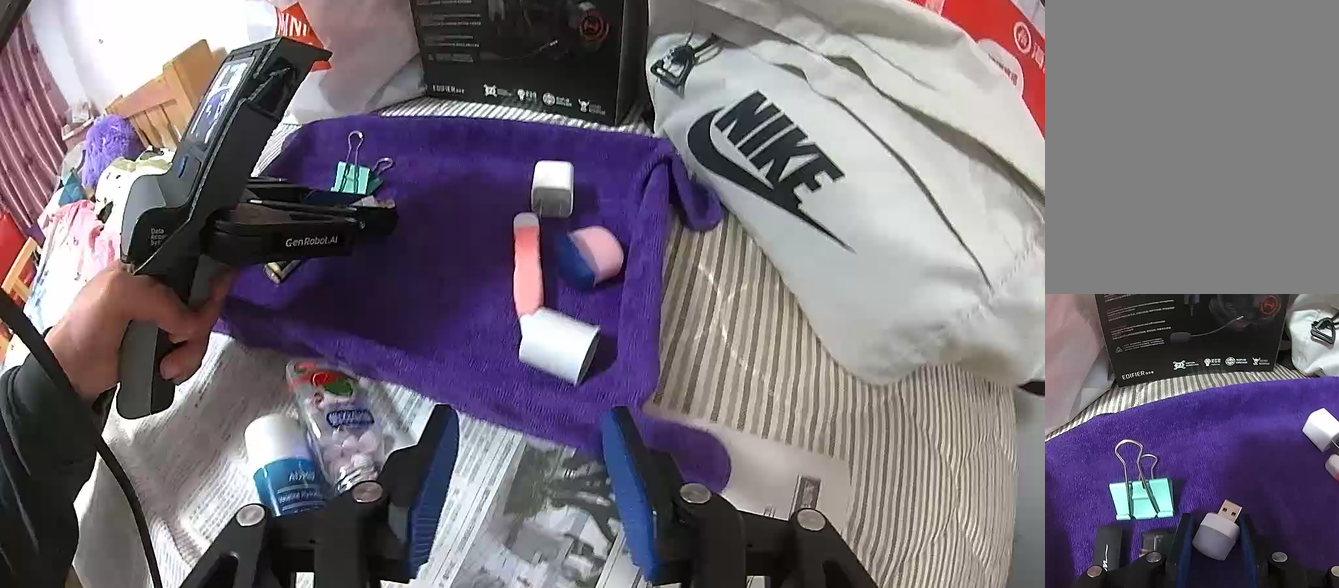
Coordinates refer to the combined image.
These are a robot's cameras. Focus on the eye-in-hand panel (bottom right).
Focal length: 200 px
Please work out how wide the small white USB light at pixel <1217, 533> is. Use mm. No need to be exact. 22
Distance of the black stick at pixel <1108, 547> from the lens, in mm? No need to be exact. 104
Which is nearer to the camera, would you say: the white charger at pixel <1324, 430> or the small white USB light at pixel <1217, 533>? small white USB light
